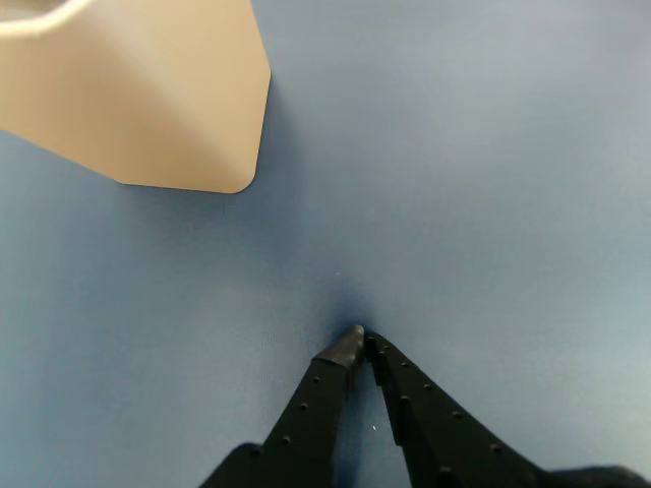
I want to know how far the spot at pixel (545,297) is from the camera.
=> 129 mm
